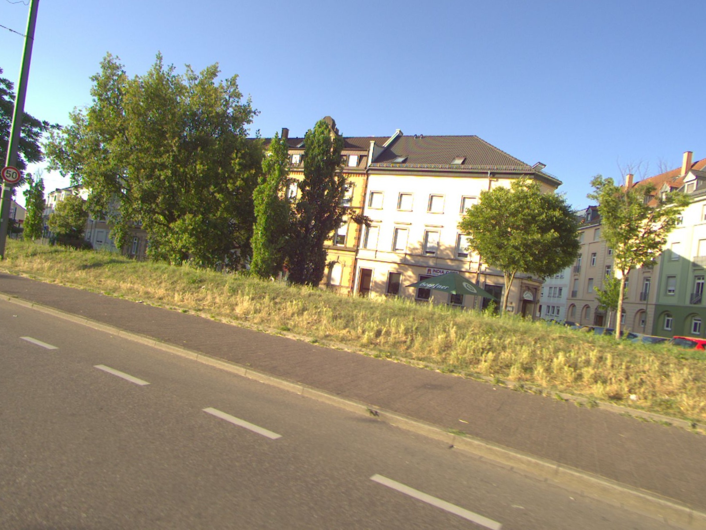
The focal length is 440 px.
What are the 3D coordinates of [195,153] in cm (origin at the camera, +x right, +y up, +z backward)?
(-771, 524, -2155)

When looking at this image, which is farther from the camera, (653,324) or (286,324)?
(653,324)

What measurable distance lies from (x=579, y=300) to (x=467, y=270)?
33.0 metres

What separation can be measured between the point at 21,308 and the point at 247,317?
4515 millimetres

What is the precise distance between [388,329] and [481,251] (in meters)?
14.7

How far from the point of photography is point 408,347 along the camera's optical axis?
8.77 m

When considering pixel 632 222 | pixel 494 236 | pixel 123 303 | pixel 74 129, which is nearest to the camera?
pixel 123 303

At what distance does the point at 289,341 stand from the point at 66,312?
4365 mm

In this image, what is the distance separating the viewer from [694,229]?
133ft

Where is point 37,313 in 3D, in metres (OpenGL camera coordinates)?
(-6.23, -0.93, -8.68)

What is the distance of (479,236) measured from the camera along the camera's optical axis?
21.1 m

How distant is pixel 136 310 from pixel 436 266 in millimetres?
27013

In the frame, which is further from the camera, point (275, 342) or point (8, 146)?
point (8, 146)

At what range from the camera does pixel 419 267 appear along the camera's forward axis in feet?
116

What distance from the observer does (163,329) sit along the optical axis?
827 cm

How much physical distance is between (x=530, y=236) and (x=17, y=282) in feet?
60.9

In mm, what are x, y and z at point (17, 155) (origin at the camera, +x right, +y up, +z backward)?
(-31600, 9870, -41841)

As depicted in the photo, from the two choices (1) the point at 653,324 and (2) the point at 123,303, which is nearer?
(2) the point at 123,303

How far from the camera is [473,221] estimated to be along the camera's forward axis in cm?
2190

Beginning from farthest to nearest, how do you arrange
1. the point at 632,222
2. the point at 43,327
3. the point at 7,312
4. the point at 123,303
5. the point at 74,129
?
the point at 74,129 > the point at 632,222 > the point at 123,303 > the point at 7,312 > the point at 43,327

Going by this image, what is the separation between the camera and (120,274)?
14.2 metres

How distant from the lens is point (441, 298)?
1349 inches

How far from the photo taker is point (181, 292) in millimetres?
12504
